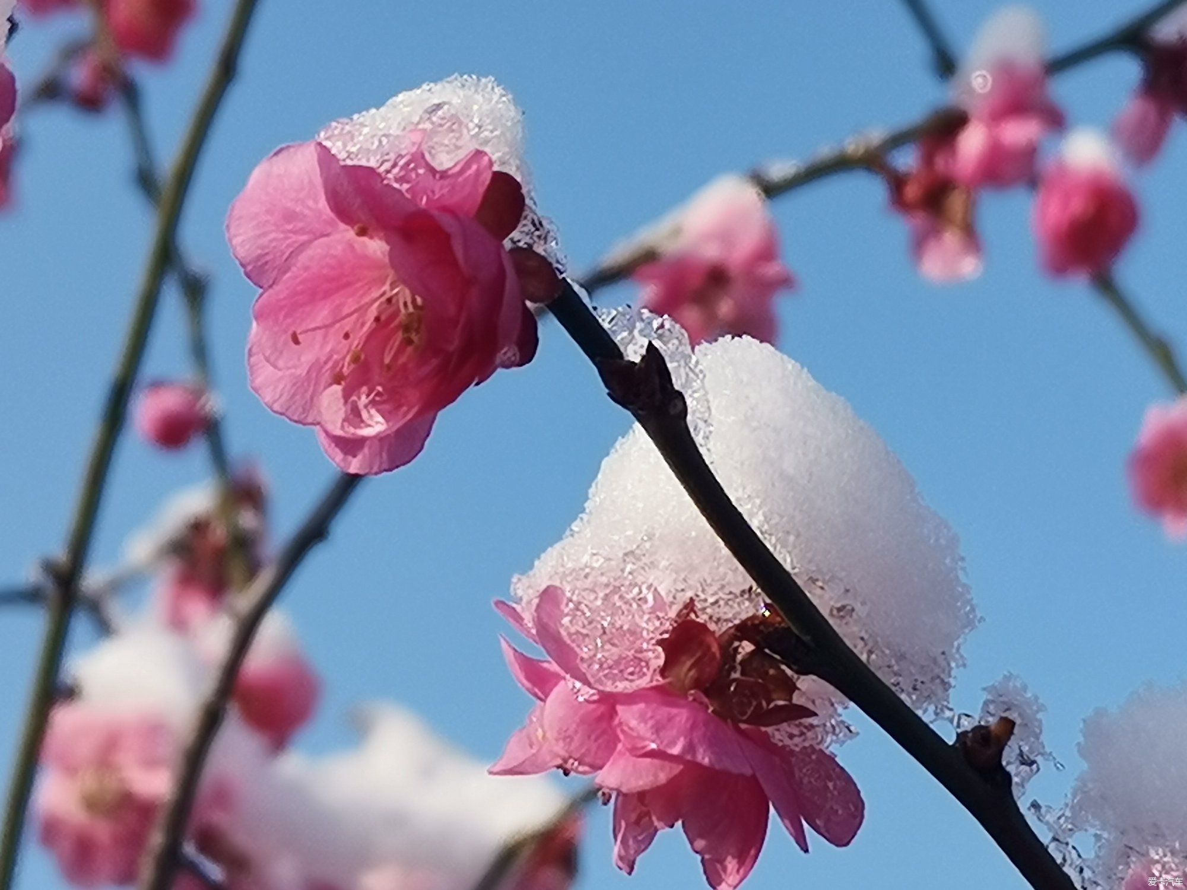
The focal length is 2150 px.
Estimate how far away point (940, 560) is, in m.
0.149
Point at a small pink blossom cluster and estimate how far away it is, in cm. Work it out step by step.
Pixel: (387, 270)
Edges: (330, 455), (444, 82)
Size in the image = sqrt((444 - 330)^2 + (455 - 82)^2) = 390 px
True size ≈ 2.6 cm
Depth = focal length * true size / size in the image = 2150 * 2.6 / 390 = 14.3 cm
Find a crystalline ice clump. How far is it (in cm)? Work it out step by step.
Pixel: (790, 509)
Edges: (577, 520), (958, 552)
Size in the image = sqrt((958 - 577)^2 + (552 - 520)^2) = 382 px
True size ≈ 2.6 cm
Depth = focal length * true size / size in the image = 2150 * 2.6 / 382 = 14.6 cm
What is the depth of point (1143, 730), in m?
0.150
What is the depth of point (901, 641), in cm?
14.6
